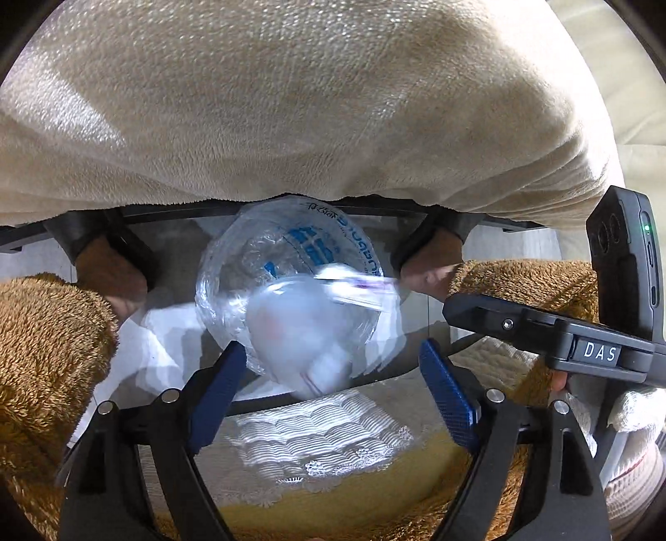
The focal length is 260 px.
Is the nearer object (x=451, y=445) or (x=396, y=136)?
(x=396, y=136)

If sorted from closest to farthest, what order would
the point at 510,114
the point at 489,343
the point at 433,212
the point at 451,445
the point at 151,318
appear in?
the point at 510,114 → the point at 451,445 → the point at 151,318 → the point at 433,212 → the point at 489,343

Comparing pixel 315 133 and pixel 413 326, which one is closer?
pixel 315 133

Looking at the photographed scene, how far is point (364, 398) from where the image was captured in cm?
36.7

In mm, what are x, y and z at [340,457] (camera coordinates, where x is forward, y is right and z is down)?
(238, 7, 203)

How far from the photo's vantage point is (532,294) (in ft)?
0.857

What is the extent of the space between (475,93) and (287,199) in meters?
0.277

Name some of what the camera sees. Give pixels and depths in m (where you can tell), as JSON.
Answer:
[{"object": "dark frame bar", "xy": [175, 210], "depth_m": 0.359}, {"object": "cream plush fabric cover", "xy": [291, 104], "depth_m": 0.060}, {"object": "blurred clear lidded cup", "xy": [300, 333]}]

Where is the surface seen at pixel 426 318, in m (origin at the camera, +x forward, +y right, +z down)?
(0.600, 0.226, 0.101)

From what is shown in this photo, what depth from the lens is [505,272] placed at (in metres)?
0.303

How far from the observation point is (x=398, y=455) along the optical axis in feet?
0.761

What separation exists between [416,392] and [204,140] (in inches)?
16.38

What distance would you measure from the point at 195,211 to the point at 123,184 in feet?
1.133

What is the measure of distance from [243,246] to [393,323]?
359mm

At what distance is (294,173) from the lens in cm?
11.0

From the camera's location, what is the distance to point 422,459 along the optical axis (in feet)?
0.715

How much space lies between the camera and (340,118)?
70 mm

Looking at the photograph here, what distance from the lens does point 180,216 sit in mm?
381
